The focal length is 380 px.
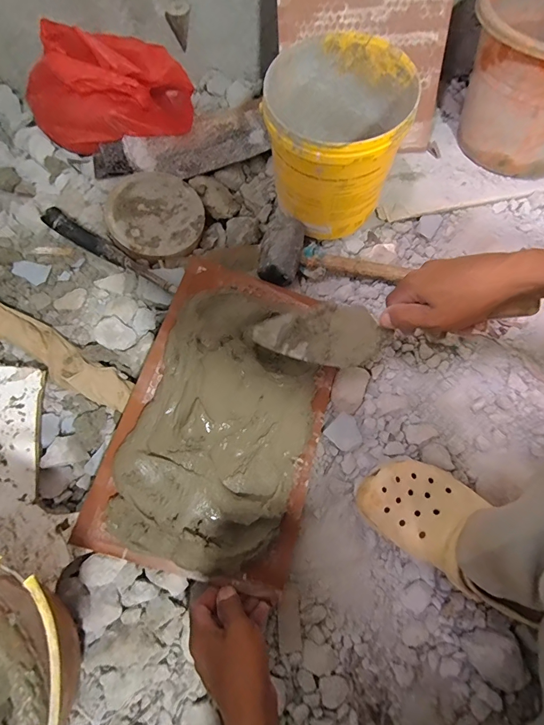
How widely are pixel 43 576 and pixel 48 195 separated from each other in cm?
59.2

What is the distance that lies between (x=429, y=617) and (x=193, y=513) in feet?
1.050

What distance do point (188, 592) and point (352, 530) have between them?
221 mm

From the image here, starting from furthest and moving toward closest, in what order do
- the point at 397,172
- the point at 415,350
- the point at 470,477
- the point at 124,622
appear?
the point at 397,172 > the point at 415,350 > the point at 470,477 > the point at 124,622

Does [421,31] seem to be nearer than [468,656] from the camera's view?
No

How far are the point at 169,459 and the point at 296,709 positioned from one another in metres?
0.326

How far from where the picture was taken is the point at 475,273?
1.109ft

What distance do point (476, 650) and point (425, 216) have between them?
0.613 m

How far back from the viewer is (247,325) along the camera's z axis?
0.526m

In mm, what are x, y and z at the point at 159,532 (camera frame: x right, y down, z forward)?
(-130, 195, 439)

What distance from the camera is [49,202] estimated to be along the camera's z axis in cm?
65.6

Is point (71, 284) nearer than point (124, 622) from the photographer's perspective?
No

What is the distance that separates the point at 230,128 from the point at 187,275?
0.331 m

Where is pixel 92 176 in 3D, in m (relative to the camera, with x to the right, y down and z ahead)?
(-0.318, -0.330, 0.676)

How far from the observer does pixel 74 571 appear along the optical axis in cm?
43.9

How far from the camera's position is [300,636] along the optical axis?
472mm

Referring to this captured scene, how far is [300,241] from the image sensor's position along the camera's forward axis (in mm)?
584

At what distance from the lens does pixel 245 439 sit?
1.581 ft

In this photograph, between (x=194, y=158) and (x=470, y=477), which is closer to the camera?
(x=470, y=477)

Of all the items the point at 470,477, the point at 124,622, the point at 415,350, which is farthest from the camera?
the point at 415,350

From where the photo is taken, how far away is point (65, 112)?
637 mm

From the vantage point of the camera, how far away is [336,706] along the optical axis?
44.4 cm

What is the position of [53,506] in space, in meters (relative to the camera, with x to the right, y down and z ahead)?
(-0.266, 0.175, 0.464)
